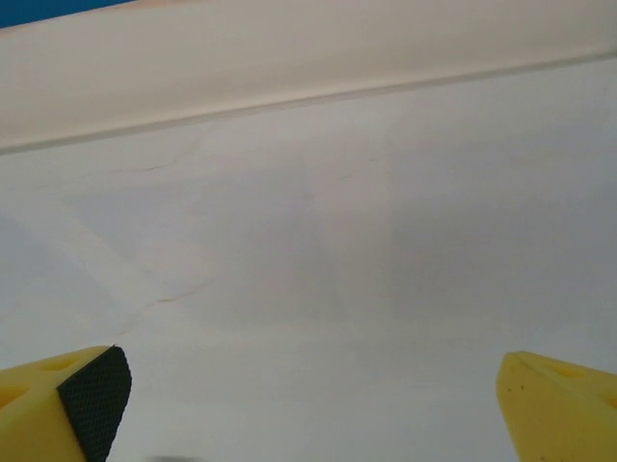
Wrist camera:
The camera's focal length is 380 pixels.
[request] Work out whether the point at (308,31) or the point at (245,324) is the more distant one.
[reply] Of the two, the point at (308,31) and the point at (245,324), the farther is the point at (308,31).
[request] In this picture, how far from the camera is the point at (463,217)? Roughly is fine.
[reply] As far as I can tell, the point at (463,217) is 306 mm from the camera.
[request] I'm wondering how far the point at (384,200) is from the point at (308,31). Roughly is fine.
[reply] The point at (384,200) lies at a distance from the point at (308,31) of about 210 mm.
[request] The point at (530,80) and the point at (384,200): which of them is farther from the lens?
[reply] Looking at the point at (530,80) and the point at (384,200), the one further back is the point at (530,80).
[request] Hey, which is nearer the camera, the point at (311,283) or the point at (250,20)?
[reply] Measured from the camera, the closer of the point at (311,283) and the point at (250,20) is the point at (311,283).
